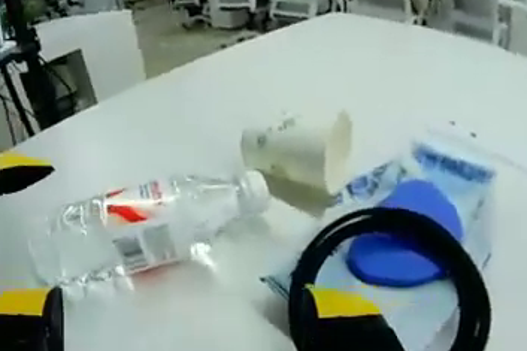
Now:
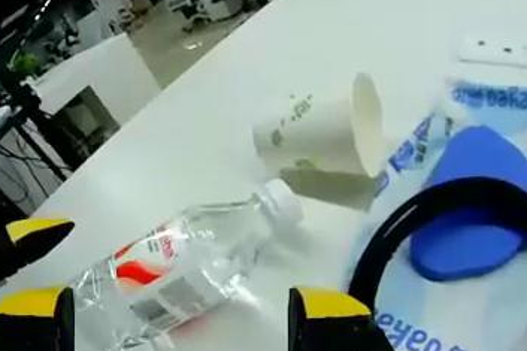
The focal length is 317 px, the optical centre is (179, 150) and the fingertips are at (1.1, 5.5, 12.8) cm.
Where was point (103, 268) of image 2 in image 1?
[92, 204]
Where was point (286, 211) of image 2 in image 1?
[258, 199]
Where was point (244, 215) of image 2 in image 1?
[222, 191]
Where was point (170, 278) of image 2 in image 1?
[155, 223]
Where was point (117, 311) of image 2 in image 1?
[99, 242]
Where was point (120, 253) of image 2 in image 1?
[111, 194]
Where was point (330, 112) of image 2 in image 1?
[311, 135]
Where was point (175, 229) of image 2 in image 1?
[165, 186]
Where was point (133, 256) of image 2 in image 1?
[125, 198]
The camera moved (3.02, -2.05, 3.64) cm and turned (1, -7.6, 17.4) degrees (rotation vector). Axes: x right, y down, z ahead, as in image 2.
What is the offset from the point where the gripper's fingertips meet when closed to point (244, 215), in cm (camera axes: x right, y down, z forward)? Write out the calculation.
Same point in image 1: (222, 191)
Lens distortion: small
Without the rotation = (222, 191) rotated by (-1, 7.6, -17.4) degrees = (277, 176)
Disparity in y = 176 - 215 = -39 px
Pixels from centre = 176 - 150 = 26 px
Depth = (focal length * move down - pixels from centre * move ahead) / disparity = (317 * (-2.05) - 26 * 3.64) / (-39) = (-649.85 - 94.64) / (-39) = -744.49 / (-39) = 19.1 cm
Right of the camera = (x - centre x) * depth / focal length = (244 - 179) * 19.1 / 317 = 3.9 cm
Down from the camera = (y - centre y) * depth / focal length = (215 - 150) * 19.1 / 317 = 3.9 cm
Offset = (right, down, depth) - fingertips = (3.9, 3.9, 19.1) - (1.1, 5.5, 12.8) = (2.8, -1.6, 6.3) cm
Between the fingers? no
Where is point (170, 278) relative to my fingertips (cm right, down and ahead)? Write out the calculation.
Same point in image 1: (155, 223)
Lens distortion: too large to triangulate
Depth by eye ≈ 16.2 cm
Right of the camera ≈ -0.5 cm
Down from the camera ≈ 6.9 cm
Offset = (right, down, depth) - fingertips = (-0.5, 6.9, 16.2) - (1.1, 5.5, 12.8) = (-1.6, 1.4, 3.4) cm
Between the fingers? no
